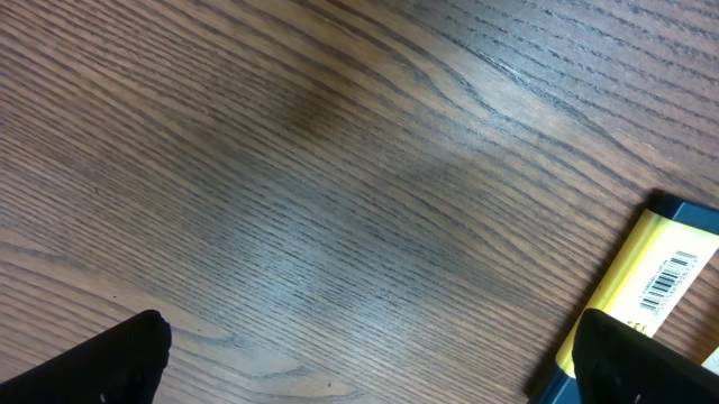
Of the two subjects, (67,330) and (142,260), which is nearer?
(142,260)

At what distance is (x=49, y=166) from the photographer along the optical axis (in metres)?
0.159

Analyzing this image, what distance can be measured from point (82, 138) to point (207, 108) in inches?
2.33

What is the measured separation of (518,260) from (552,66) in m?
0.077

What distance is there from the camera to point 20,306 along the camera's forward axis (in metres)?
0.190

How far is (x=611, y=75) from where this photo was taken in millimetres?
125

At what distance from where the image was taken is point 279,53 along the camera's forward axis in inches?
5.25

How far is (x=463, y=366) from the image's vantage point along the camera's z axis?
176mm

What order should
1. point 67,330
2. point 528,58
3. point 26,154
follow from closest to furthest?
point 528,58, point 26,154, point 67,330

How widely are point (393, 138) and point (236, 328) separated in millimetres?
121

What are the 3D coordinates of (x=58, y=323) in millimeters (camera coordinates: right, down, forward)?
(-161, 64, 192)

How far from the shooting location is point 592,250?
0.488ft

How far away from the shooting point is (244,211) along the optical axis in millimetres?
158

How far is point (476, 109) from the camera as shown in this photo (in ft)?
0.439

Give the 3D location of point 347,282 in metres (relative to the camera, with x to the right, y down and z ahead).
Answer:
(-0.006, 0.036, 0.165)

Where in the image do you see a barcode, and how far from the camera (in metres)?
(657, 282), 0.135 metres

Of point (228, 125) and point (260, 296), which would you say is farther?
point (260, 296)
